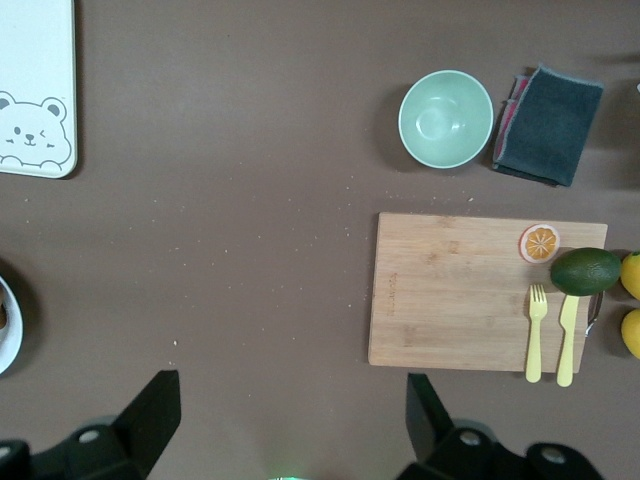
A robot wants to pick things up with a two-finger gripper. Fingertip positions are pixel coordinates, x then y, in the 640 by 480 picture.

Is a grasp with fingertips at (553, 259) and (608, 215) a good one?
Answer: No

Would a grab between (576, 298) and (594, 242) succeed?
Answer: Yes

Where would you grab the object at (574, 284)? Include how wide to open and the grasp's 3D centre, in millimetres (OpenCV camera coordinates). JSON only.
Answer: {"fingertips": [[571, 299], [591, 240]], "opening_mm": 85, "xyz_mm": [357, 40, 529]}

